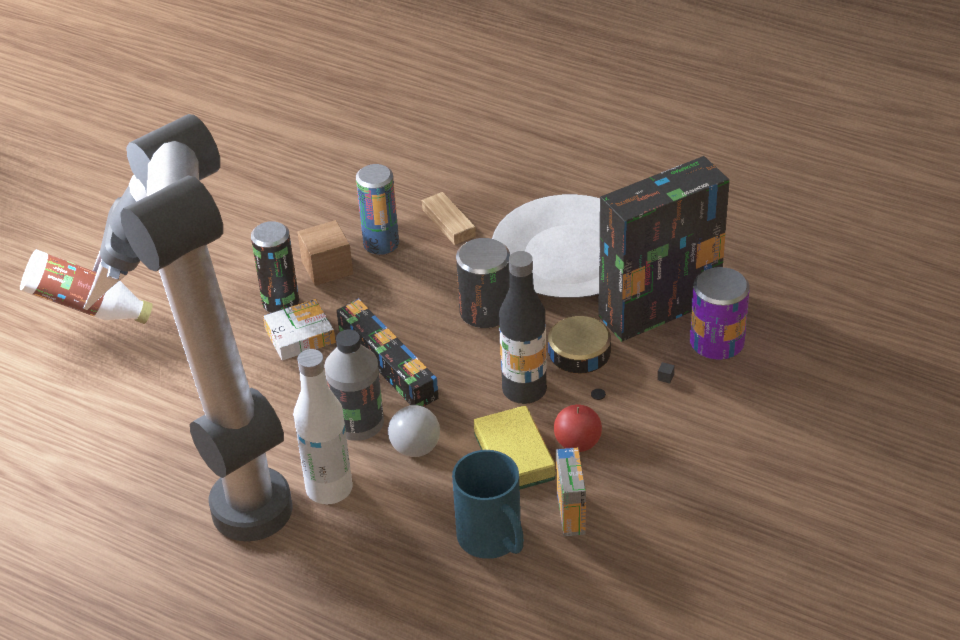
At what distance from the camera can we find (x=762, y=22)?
2.95 metres

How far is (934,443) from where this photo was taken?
224.9 centimetres

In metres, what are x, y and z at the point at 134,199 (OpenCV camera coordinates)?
(-0.425, -0.148, 2.150)

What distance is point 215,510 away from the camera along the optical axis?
7.110ft

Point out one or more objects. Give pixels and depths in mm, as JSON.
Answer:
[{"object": "can", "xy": [719, 313], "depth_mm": 2310}, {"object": "block", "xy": [448, 218], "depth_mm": 2580}]

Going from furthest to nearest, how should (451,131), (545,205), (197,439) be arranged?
(451,131) > (545,205) > (197,439)

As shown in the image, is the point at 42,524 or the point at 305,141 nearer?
the point at 42,524

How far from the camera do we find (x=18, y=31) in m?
3.02

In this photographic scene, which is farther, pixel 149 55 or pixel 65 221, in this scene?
pixel 149 55

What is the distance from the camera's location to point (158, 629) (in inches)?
81.94

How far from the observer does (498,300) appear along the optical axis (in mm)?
2401

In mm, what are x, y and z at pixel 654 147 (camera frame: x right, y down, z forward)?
(271, -268, 2717)

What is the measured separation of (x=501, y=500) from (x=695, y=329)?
438 mm

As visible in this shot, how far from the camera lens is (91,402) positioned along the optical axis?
7.744 feet

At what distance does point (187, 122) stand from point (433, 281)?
52.7cm

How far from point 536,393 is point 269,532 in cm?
40.4

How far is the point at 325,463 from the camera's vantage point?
2.16m

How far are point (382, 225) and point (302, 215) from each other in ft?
0.57
